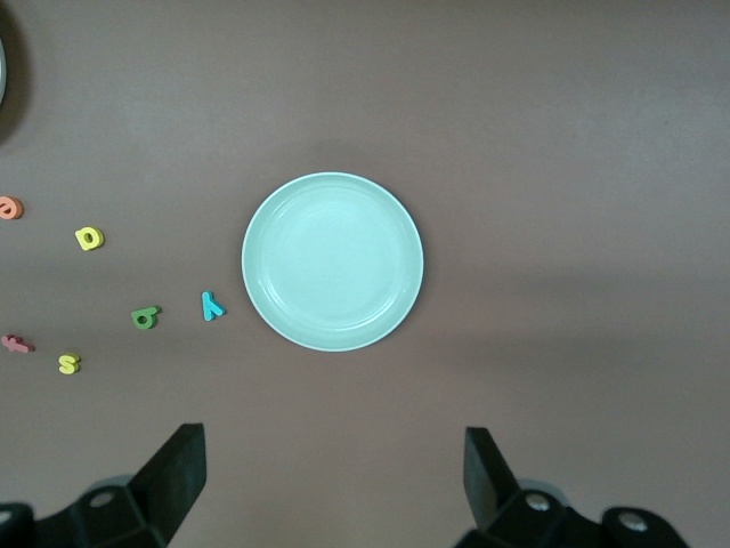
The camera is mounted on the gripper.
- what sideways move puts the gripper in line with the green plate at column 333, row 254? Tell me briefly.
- Something like 2.5 cm left.
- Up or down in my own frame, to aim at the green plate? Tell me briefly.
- Up.
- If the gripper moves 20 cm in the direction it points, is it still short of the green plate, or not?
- yes
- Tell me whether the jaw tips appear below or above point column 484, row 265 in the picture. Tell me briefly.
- In the picture, the jaw tips are below point column 484, row 265.
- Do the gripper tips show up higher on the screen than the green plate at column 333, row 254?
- No.
